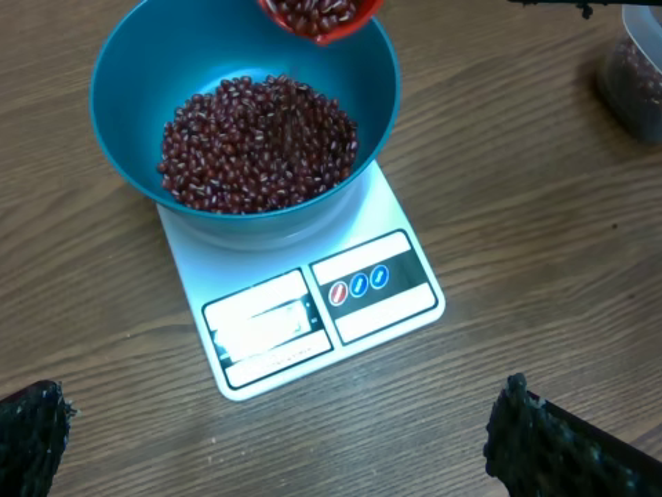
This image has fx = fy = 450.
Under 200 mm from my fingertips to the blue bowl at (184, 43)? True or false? false
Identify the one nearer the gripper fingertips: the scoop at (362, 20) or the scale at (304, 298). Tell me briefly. Pretty sure it's the scoop.
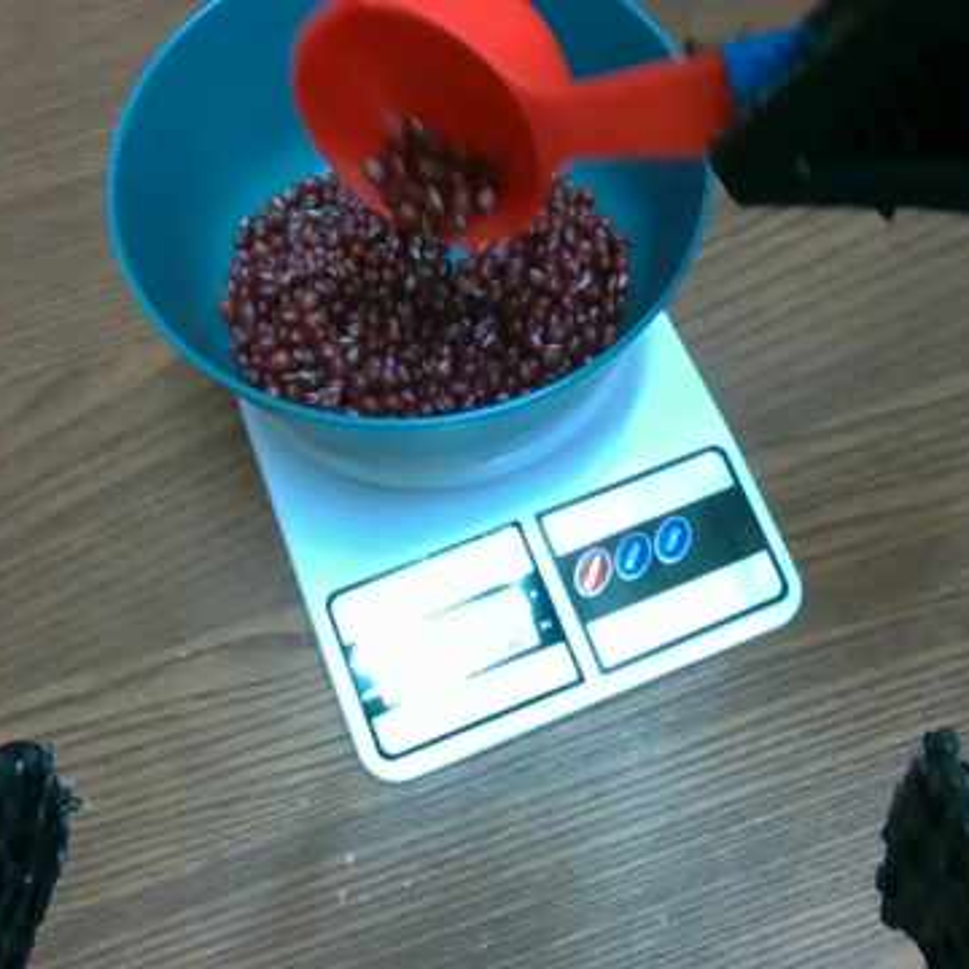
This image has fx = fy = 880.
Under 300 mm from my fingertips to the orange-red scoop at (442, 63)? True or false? true
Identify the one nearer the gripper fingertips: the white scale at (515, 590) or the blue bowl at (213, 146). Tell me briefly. Pretty sure it's the white scale.
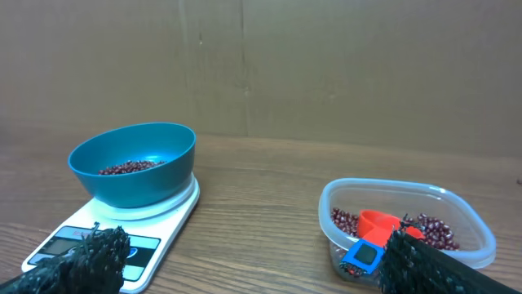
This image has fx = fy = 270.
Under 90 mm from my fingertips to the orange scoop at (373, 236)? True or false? false
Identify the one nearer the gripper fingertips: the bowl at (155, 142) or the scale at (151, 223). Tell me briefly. Pretty sure it's the scale.
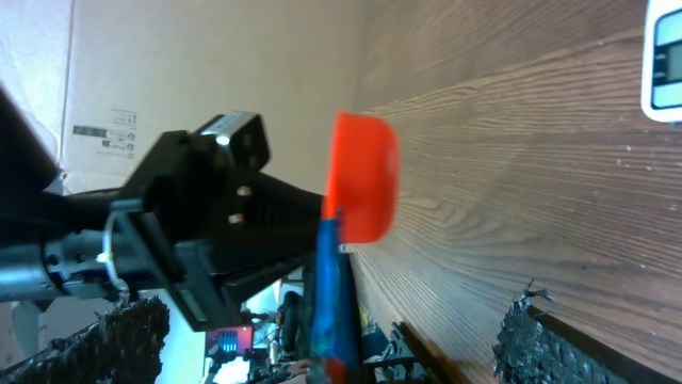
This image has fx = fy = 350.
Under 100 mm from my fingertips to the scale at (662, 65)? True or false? false
